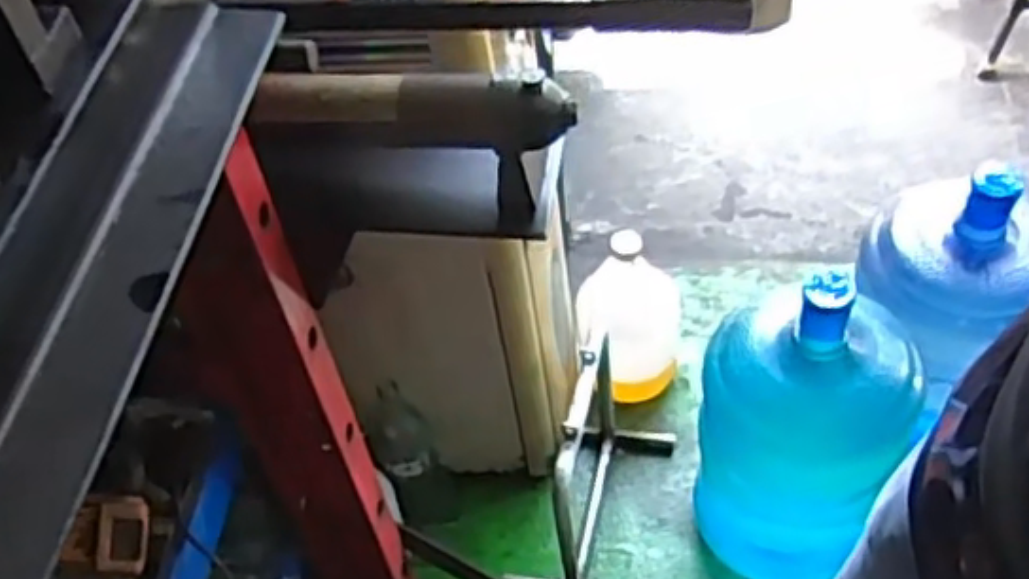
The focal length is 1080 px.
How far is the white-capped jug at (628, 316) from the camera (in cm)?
162.0
